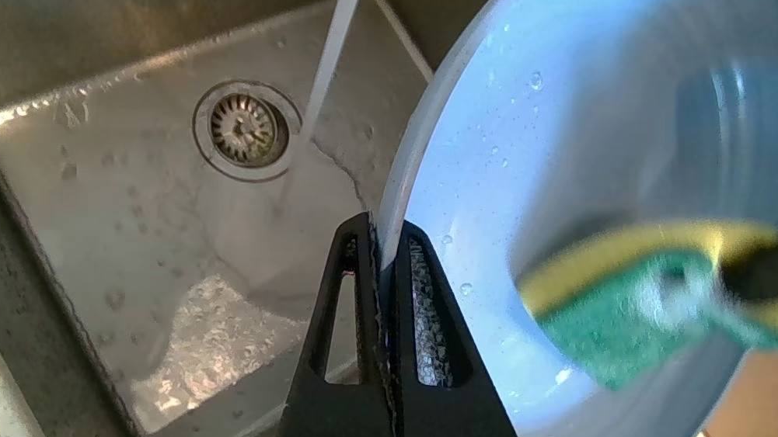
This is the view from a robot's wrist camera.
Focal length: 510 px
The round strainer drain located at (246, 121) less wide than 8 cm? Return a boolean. False
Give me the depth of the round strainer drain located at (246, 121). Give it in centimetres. Approximately 54.3 cm.
